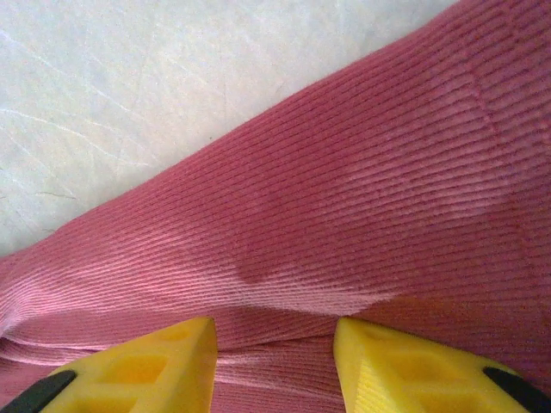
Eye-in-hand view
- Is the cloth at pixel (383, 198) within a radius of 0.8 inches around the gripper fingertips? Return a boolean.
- False
